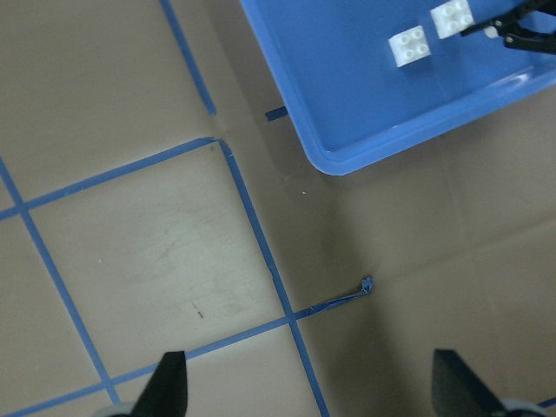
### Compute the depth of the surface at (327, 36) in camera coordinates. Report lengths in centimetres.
Roughly 45.2 cm

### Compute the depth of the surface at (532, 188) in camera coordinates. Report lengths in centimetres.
Roughly 49.9 cm

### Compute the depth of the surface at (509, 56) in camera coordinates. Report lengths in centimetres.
Roughly 47.1 cm

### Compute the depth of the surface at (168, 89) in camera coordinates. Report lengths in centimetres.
Roughly 44.9 cm

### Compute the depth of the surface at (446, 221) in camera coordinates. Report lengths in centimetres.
Roughly 49.8 cm

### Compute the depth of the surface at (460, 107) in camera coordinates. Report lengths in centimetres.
Roughly 45.7 cm

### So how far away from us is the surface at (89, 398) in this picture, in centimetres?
Roughly 50.0 cm

